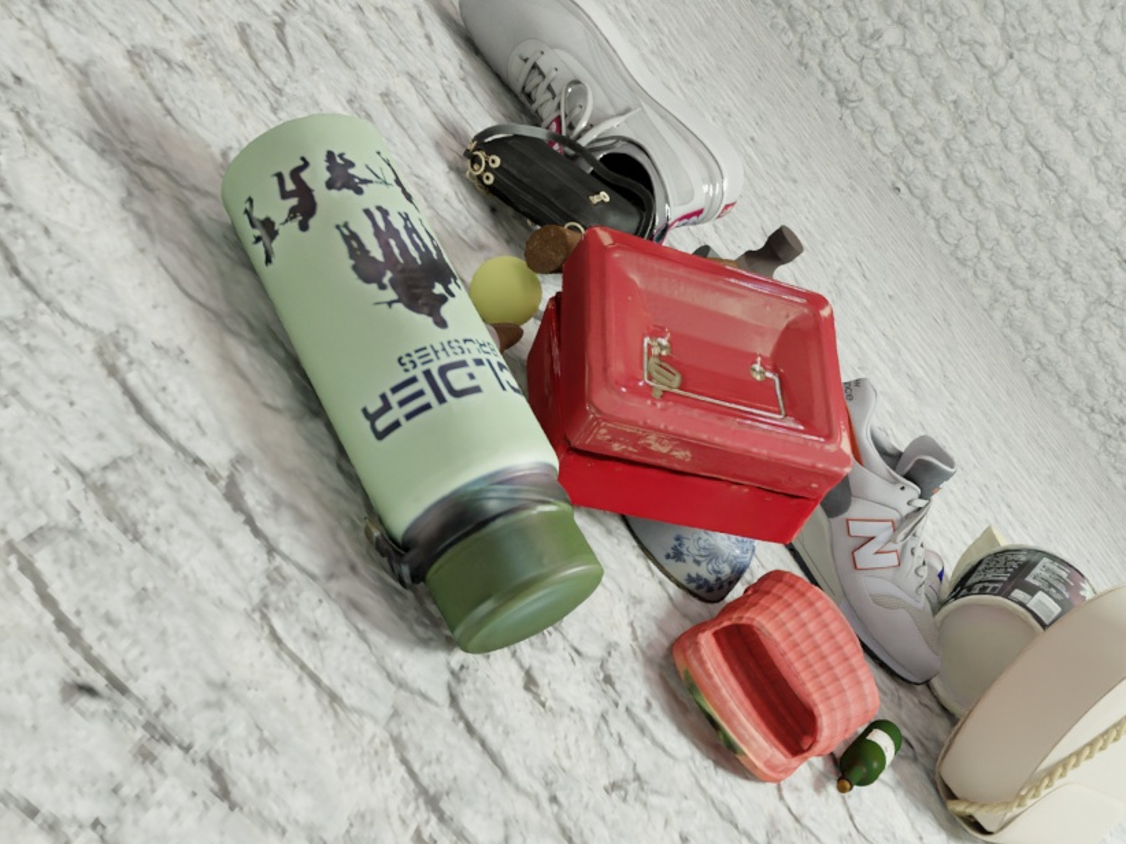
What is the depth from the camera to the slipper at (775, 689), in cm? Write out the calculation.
Opposite edges: (728, 603), (833, 749)
Actual size parallel to the image plane: about 10.4 cm
Apparent size = sqrt((833 - 728)^2 + (749 - 603)^2) = 180 px
Focal length: about 1260 px
Distance = focal length * actual size / apparent size = 1260 * 10.4 / 180 = 72.8 cm
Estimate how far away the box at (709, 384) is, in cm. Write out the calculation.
Opposite edges: (527, 388), (843, 388)
Actual size parallel to the image plane: about 17.1 cm
Apparent size = 843 - 527 = 316 px
Distance = focal length * actual size / apparent size = 1260 * 17.1 / 316 = 68.2 cm
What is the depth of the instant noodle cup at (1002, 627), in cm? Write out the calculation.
Opposite edges: (935, 696), (1073, 565)
Actual size parallel to the image plane: about 14.9 cm
Apparent size = sqrt((1073 - 935)^2 + (696 - 565)^2) = 190 px
Distance = focal length * actual size / apparent size = 1260 * 14.9 / 190 = 98.8 cm
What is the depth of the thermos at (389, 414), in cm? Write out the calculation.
Opposite edges: (293, 121), (528, 639)
Actual size parallel to the image plane: about 23.7 cm
Apparent size = sqrt((528 - 293)^2 + (639 - 121)^2) = 569 px
Distance = focal length * actual size / apparent size = 1260 * 23.7 / 569 = 52.5 cm
